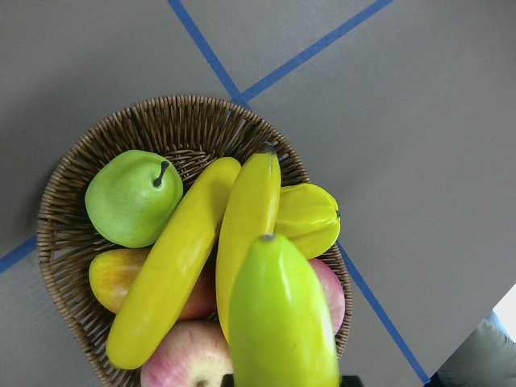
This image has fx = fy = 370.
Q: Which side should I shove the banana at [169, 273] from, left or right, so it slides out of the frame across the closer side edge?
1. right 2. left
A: 1
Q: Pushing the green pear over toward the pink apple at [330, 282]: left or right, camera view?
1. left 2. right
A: 2
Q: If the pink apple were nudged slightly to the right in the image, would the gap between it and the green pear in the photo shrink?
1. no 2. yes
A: 1
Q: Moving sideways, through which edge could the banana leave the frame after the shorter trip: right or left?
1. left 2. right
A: 1
